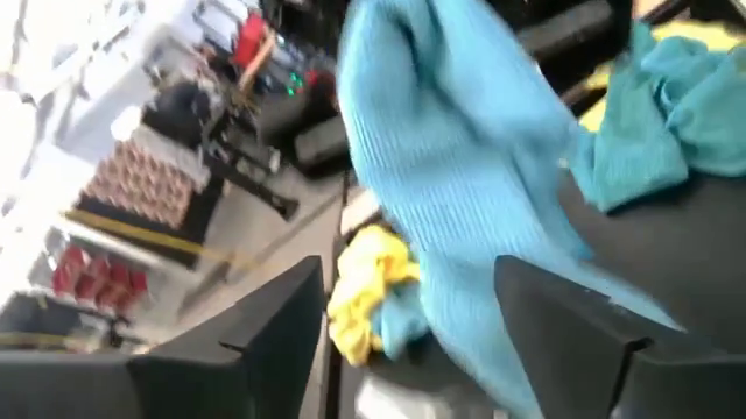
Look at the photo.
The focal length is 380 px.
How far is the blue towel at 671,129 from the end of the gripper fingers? approximately 413 millimetres
